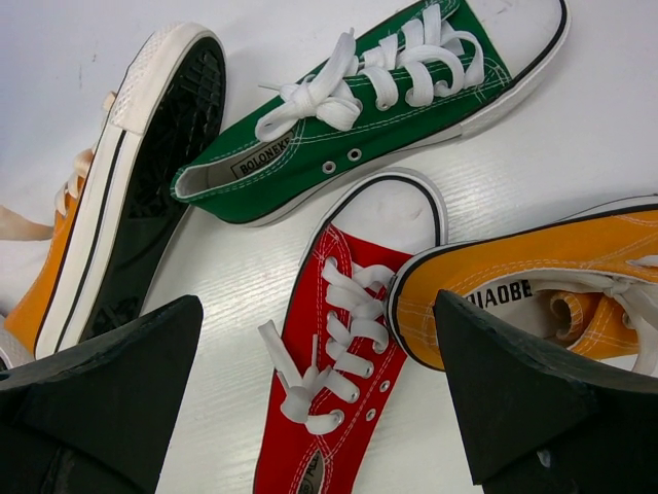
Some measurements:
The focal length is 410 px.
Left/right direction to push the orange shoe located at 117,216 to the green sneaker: right.
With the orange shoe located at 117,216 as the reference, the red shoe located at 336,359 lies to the right in the picture.
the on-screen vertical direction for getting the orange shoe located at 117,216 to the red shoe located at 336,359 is down
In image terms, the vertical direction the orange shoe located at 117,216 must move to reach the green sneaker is up.
